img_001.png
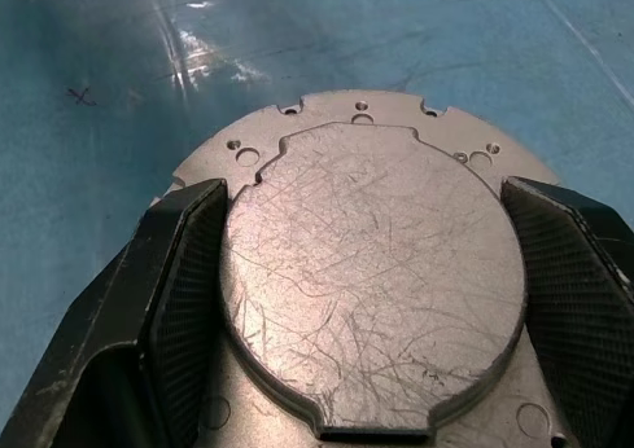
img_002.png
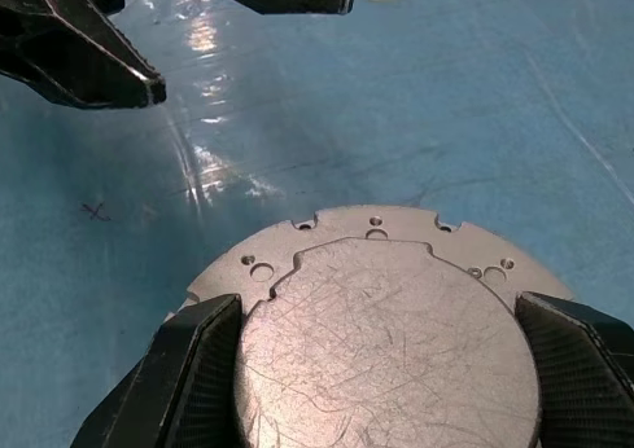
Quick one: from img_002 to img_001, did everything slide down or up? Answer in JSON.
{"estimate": "up"}
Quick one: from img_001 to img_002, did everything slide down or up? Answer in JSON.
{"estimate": "down"}
